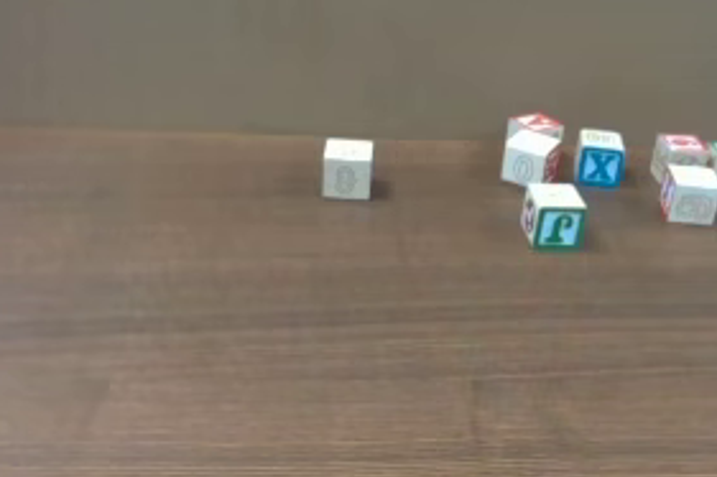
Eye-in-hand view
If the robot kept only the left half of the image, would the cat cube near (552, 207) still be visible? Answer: No.
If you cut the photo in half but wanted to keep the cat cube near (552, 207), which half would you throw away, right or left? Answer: Left.
